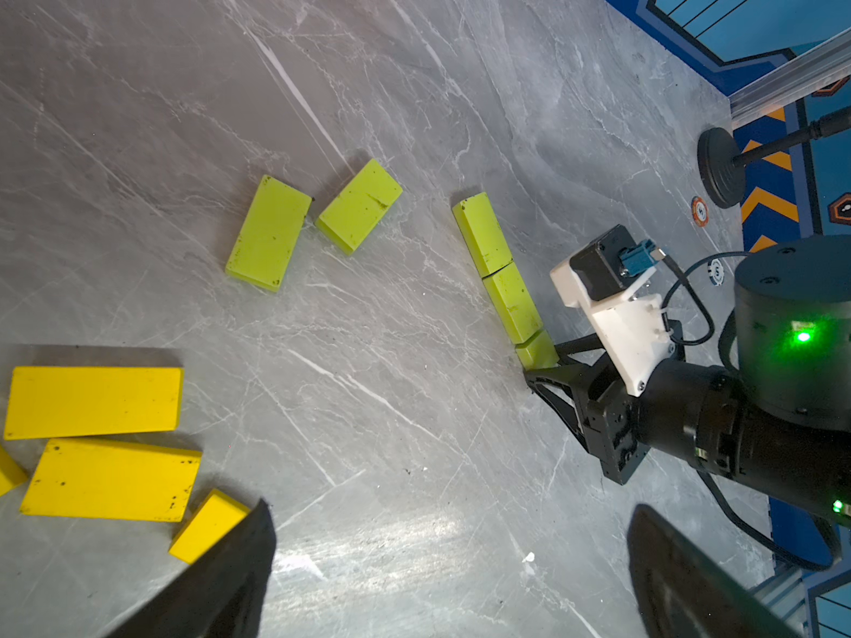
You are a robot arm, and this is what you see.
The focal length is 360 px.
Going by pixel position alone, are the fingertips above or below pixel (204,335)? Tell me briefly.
The fingertips appear below pixel (204,335) in the photo.
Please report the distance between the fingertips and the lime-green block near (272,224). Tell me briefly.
It measures 194mm.
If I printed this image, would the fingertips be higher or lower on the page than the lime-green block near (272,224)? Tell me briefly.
The fingertips are lower in the image.
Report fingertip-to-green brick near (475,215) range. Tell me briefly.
Around 240mm to the green brick near (475,215).
